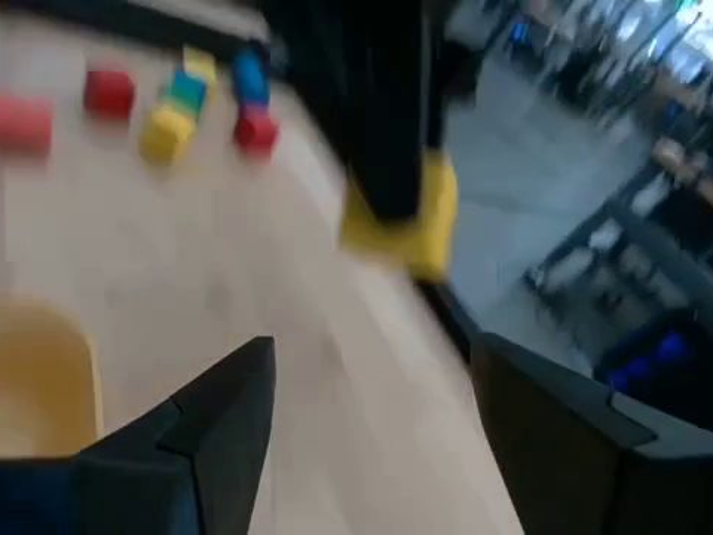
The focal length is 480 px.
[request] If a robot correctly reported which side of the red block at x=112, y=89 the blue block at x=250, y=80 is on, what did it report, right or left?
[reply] right
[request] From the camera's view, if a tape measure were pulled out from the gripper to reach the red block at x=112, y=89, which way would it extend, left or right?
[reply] left
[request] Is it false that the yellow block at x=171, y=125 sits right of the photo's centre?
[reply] yes
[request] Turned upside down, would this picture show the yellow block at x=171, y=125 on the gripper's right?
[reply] yes
